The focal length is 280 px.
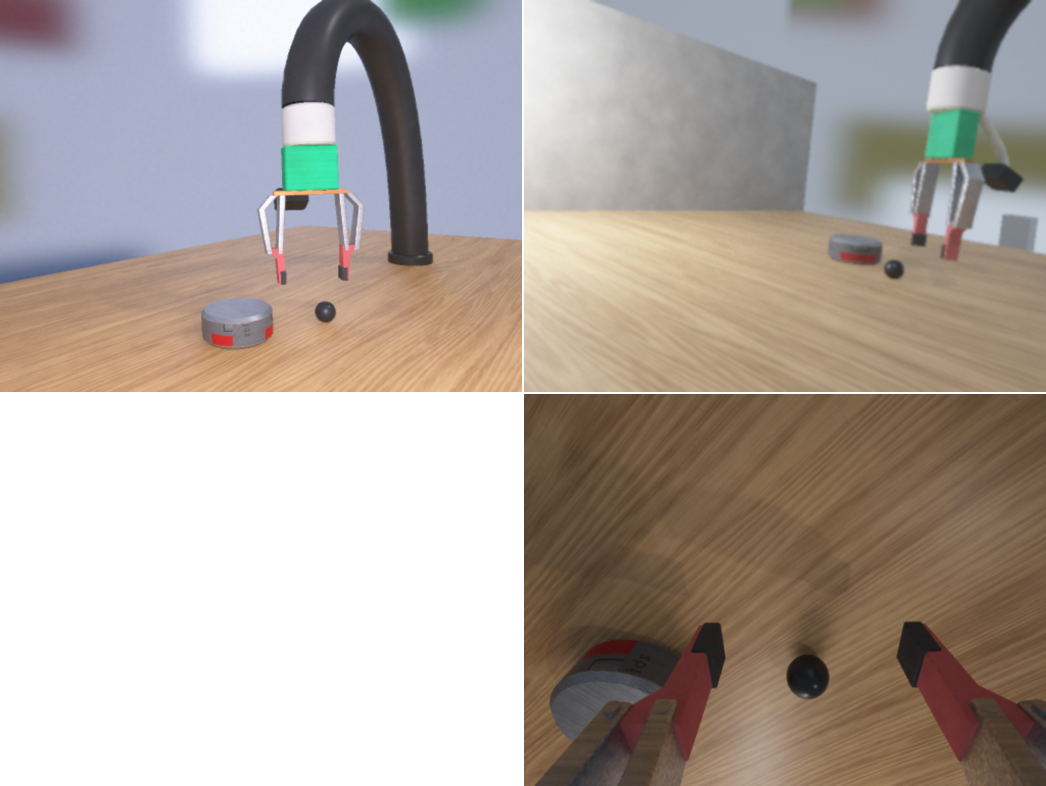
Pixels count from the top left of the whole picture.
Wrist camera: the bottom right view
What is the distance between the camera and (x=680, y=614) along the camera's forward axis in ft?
0.557

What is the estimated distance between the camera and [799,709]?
212 millimetres

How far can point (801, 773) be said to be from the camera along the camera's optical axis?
0.257 metres

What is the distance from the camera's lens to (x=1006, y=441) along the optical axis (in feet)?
0.398

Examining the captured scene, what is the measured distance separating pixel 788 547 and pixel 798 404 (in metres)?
0.063

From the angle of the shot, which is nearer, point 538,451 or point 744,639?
point 538,451

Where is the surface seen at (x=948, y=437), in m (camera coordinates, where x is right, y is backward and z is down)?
(0.071, -0.121, -0.066)

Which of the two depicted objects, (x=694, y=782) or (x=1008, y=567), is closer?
(x=1008, y=567)

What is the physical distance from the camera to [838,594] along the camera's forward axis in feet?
0.527

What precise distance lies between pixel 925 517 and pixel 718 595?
0.118 metres

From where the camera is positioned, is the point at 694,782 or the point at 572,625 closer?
the point at 572,625

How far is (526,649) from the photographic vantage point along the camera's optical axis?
186mm

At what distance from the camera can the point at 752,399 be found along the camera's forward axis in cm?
11.5

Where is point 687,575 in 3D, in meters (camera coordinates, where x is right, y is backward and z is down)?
(-0.055, -0.156, -0.008)

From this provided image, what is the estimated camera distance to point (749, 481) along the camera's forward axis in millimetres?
131

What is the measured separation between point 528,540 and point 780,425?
14.4 cm

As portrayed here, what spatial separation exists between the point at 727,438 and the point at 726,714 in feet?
0.621
